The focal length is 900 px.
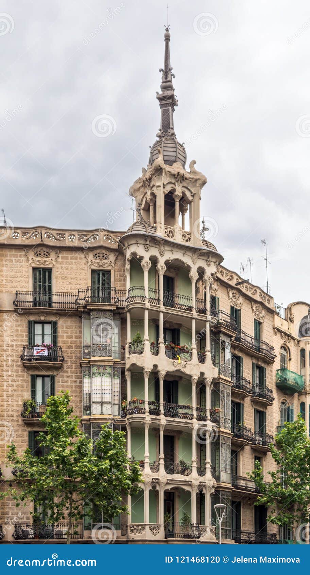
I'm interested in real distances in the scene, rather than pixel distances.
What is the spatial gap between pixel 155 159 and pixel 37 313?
12860 mm

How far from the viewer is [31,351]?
52.9 meters

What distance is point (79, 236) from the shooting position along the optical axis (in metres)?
55.3

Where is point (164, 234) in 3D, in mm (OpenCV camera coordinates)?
(556, -3239, 55312)

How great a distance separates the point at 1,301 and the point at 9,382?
490 centimetres

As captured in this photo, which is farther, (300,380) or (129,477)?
(300,380)

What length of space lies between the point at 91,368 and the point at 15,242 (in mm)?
9085

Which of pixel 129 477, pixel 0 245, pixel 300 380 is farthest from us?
pixel 300 380

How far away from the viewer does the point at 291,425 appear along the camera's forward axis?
56.0 m

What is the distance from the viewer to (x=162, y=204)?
184 ft

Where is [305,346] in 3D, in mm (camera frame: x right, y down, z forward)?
(11955, 4671, 71438)

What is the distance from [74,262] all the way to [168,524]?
653 inches

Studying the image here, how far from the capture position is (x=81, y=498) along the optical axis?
148ft

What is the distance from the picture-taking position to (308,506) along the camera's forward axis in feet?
209

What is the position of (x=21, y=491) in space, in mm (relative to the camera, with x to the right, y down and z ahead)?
(-7318, 11224, 49312)

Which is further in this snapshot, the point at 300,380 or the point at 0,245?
the point at 300,380

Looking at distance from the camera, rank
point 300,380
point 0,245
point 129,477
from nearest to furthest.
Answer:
point 129,477, point 0,245, point 300,380

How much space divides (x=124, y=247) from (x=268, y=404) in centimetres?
1748

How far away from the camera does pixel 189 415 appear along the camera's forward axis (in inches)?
2105

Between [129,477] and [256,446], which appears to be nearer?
[129,477]

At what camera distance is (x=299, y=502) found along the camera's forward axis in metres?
54.4

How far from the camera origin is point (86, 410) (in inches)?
2055

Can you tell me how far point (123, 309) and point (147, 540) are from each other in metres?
13.5
